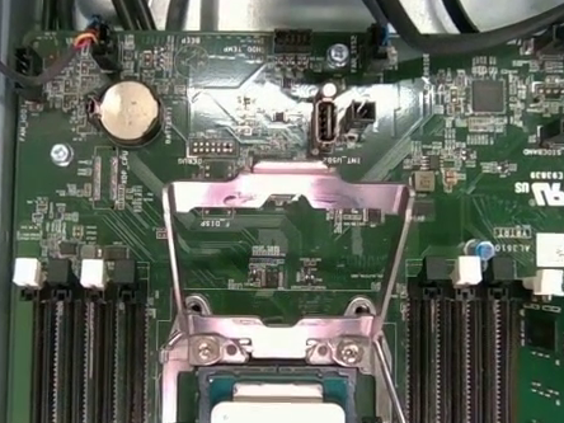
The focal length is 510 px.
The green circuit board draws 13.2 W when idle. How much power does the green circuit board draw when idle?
13.2 W
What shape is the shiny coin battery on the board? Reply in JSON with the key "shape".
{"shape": "round"}
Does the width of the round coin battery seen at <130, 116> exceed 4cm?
No.
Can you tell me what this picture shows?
It shows a green computer motherboard from above, with a raised metal frame by the processor socket, memory slots on both sides and some cables along the top.
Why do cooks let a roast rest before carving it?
Resting helps the meat hold on to its juices when it is cut.
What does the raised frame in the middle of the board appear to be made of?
Shiny metal
